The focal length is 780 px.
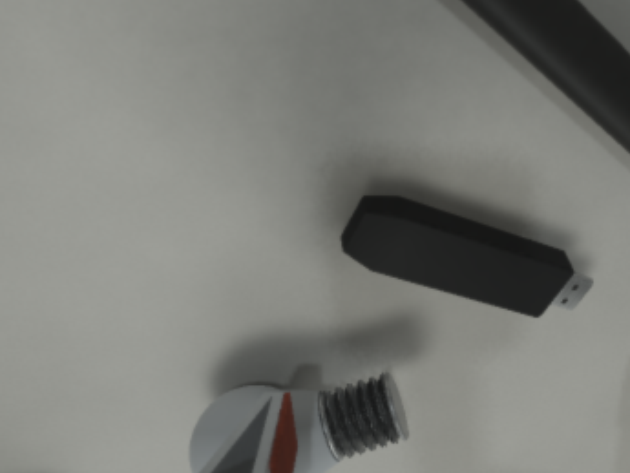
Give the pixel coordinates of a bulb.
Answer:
[316,424]

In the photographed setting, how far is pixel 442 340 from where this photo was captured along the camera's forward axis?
0.156 m

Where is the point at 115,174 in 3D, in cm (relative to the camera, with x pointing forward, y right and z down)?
(12.8, -3.1, -1.0)

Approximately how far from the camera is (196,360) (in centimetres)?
15.5

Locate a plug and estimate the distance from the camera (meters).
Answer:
(461,256), 0.134 meters

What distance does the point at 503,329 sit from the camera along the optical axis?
0.155 m

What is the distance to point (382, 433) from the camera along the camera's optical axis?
145 mm

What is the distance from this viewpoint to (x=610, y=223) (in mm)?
140

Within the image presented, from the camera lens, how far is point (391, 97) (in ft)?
0.399

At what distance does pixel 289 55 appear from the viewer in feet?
0.383

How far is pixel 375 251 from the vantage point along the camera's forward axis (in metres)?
0.132
